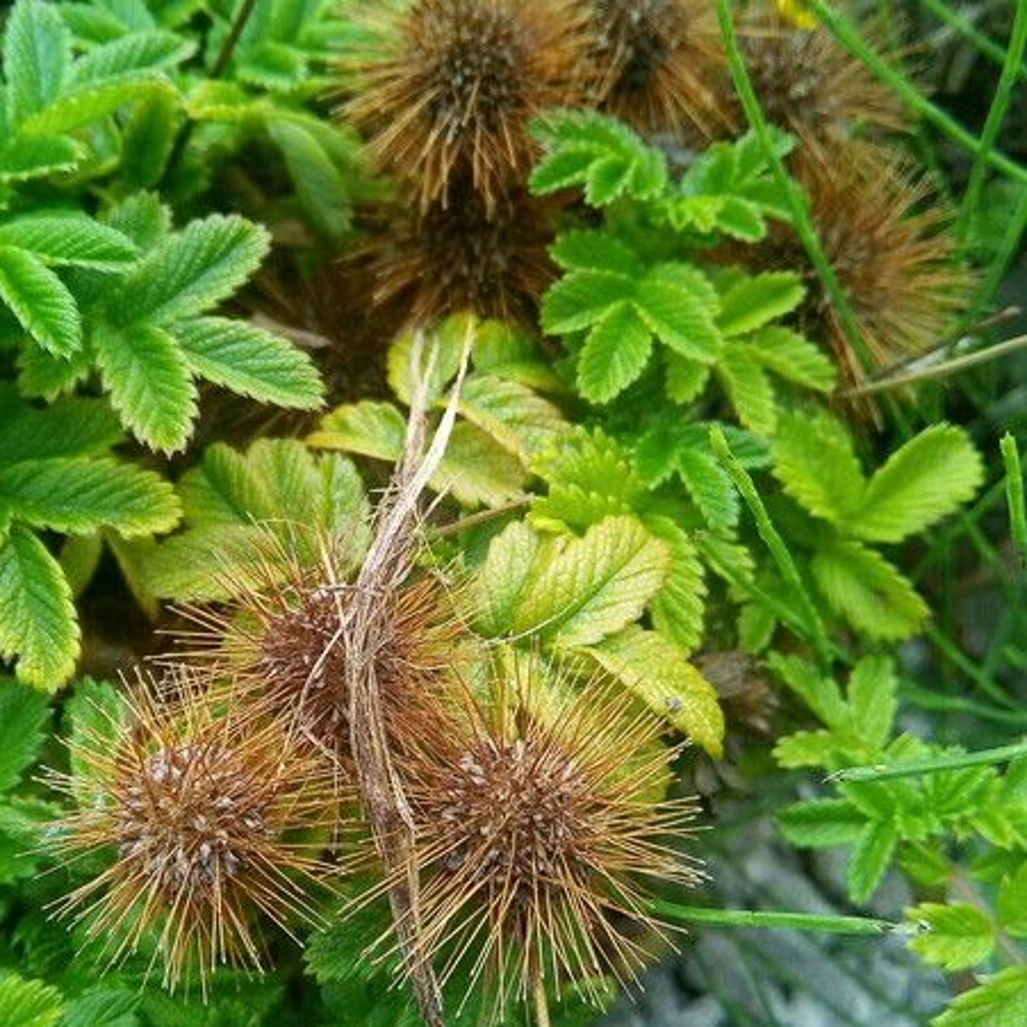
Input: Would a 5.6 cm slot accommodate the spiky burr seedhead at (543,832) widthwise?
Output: Yes.
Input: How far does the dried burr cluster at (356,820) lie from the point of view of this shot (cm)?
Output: Roughly 20.2 cm.
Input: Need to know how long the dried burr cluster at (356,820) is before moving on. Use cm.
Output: Roughly 5.0 cm.
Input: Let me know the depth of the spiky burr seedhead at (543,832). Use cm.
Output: Roughly 19.5 cm.
